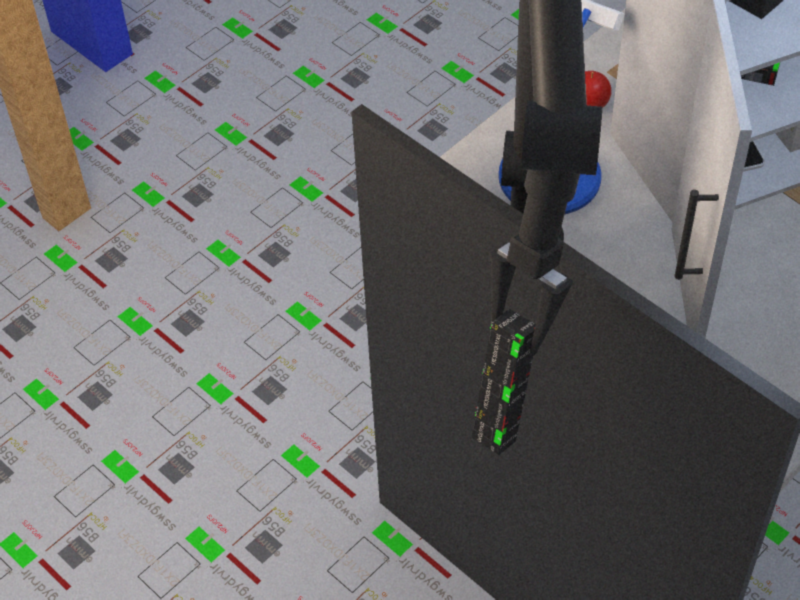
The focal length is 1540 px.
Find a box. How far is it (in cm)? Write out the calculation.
Location: (503, 382)
Endpoints: (482, 378), (526, 385)
Span in the image = sqrt((526 - 482)^2 + (385 - 378)^2) = 45 px
Physical span: about 5.5 cm
Depth = focal length * physical span / span in the image = 1540 * 5.5 / 45 = 188.2 cm
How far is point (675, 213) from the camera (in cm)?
219.3
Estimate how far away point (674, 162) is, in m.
2.166
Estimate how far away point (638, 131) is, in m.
2.247
